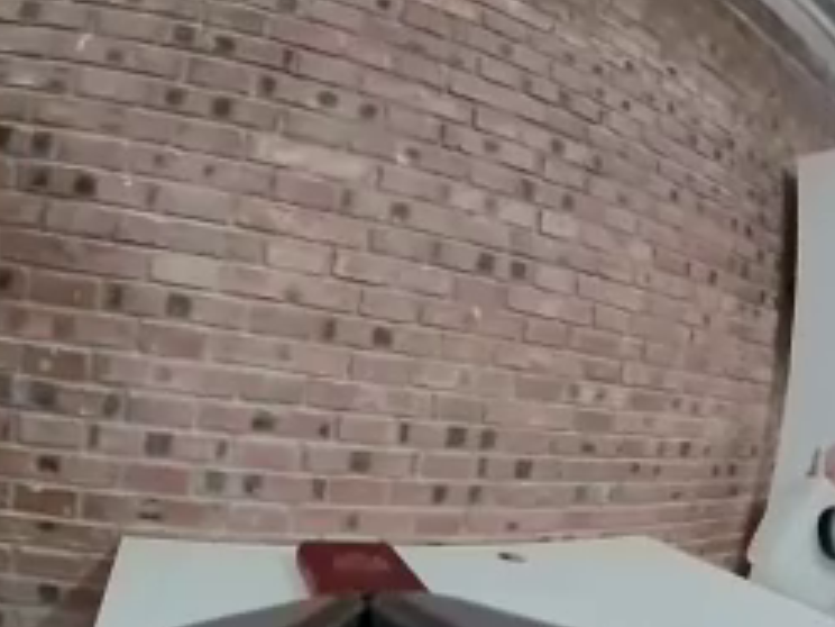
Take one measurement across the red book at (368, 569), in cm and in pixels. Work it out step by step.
Real span ≈ 16.7 cm
Edge pixels: (301, 569), (409, 569)
Span in the image = 409 - 301 = 108 px
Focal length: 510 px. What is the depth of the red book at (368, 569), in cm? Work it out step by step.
Depth = focal length · real span / span in the image = 510 · 16.7 / 108 = 78.9 cm
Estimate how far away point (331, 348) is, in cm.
90.6
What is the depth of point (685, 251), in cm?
122.3
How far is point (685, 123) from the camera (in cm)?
122.2
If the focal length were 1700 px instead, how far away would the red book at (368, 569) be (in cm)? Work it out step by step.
Depth = focal length · real span / span in the image = 1700 · 16.7 / 108 = 262.9 cm
